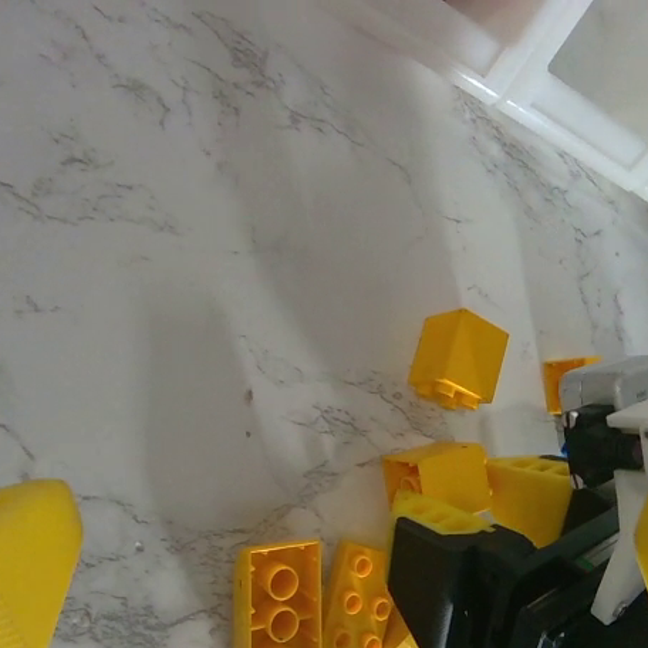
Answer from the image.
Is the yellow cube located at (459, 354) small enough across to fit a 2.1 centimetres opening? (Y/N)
N
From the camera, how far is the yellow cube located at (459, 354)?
~26.8 centimetres
